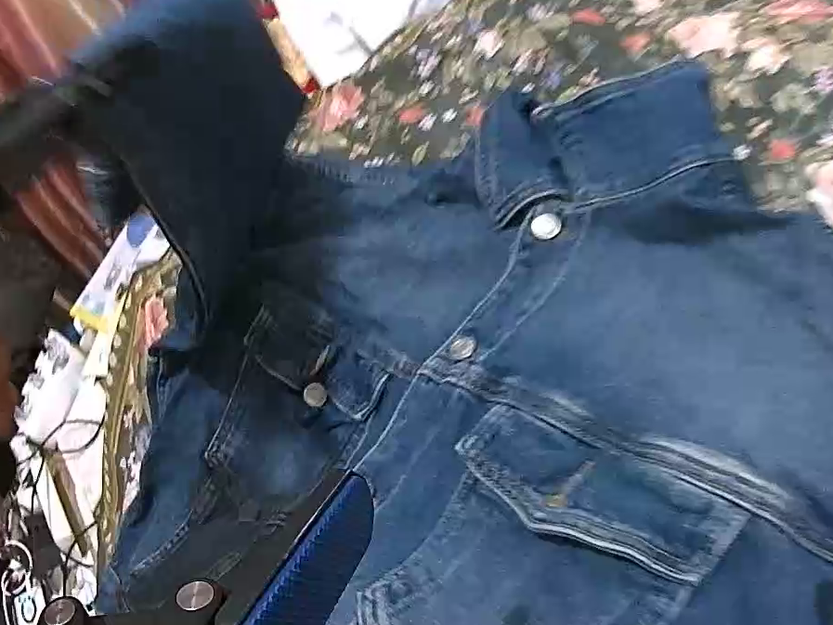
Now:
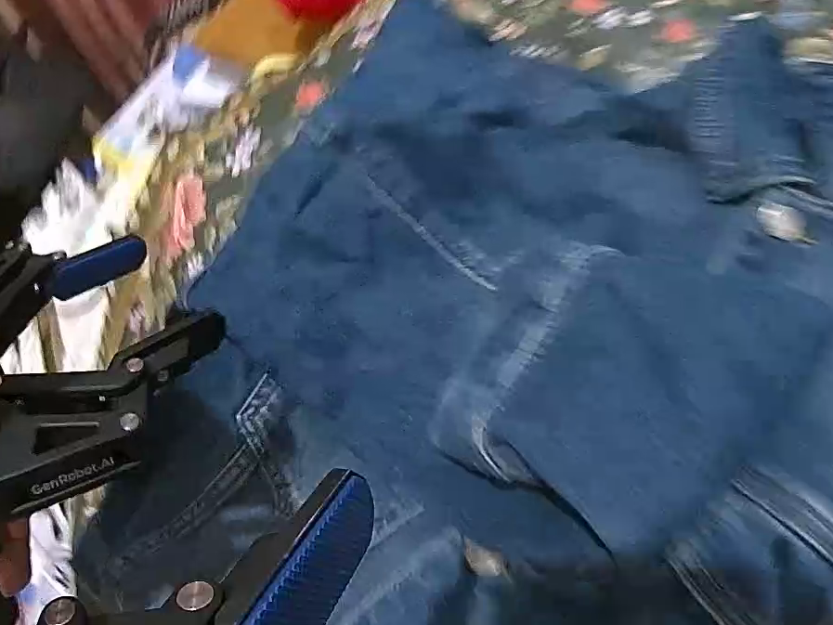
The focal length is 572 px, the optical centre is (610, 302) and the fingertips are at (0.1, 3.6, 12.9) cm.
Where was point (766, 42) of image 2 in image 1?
[522, 104]
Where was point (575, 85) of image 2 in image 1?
[402, 177]
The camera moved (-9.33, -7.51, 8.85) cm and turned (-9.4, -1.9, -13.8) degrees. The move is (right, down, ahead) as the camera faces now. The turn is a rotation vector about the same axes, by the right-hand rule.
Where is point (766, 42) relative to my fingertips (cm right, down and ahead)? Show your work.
In image 1: (522, 104)
Lens distortion: too large to triangulate
Depth by eye: about 27.3 cm
Right of the camera: about 8.3 cm
Down from the camera: about -13.8 cm
Offset = (right, down, depth) - fingertips = (8.3, -13.8, 27.3) - (0.1, 3.6, 12.9) = (8.2, -17.4, 14.4) cm
Between the fingers? no
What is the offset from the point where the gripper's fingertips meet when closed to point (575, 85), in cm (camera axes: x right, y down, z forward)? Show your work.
In image 1: (402, 177)
Lens distortion: too large to triangulate
Depth by eye: about 31.6 cm
Right of the camera: about -2.1 cm
Down from the camera: about -12.6 cm
Offset = (right, down, depth) - fingertips = (-2.1, -12.6, 31.6) - (0.1, 3.6, 12.9) = (-2.2, -16.2, 18.7) cm
Between the fingers? no
